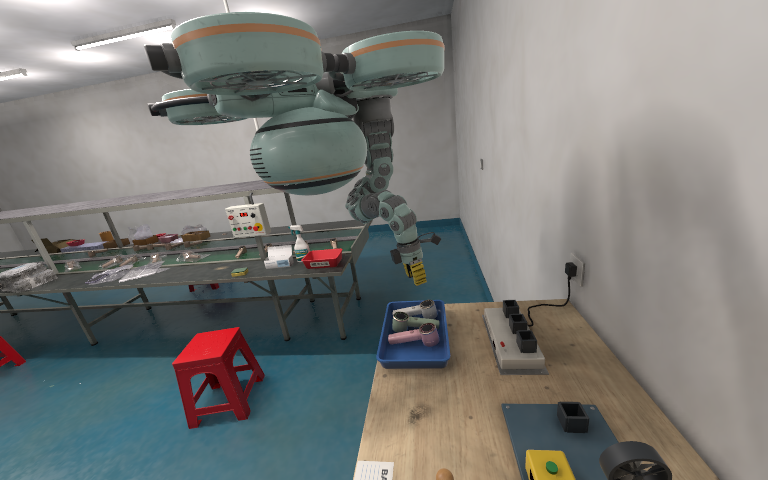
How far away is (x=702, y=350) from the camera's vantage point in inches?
20.84

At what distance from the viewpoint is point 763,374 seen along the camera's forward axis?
0.431m

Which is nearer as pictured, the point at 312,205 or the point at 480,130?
the point at 480,130

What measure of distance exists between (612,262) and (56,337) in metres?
4.719

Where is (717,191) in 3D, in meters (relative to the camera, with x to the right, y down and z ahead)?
(0.539, -0.078, 0.479)

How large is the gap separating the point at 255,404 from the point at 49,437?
1315 millimetres

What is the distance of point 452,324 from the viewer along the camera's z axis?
1003 mm

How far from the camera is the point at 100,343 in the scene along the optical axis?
9.393ft

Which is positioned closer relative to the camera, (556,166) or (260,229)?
(556,166)

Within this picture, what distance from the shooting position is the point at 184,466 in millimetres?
1595

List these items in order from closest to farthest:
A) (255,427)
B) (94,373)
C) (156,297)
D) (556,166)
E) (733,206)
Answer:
(733,206) < (556,166) < (255,427) < (94,373) < (156,297)

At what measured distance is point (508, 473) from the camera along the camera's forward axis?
22.10 inches

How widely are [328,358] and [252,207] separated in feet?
4.069

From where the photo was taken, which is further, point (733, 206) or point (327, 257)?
point (327, 257)

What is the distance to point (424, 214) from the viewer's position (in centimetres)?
485.8

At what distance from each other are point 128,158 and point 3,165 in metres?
2.695

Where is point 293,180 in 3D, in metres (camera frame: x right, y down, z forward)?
(-0.236, -0.155, 0.774)

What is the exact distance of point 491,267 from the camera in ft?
8.070

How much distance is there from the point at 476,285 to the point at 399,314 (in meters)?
2.168

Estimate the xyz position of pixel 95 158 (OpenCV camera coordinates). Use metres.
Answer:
(-5.126, -1.448, 5.265)

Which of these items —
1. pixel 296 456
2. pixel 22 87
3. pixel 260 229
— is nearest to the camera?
pixel 296 456

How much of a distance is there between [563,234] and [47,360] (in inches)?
166.02

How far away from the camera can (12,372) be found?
260.4 cm
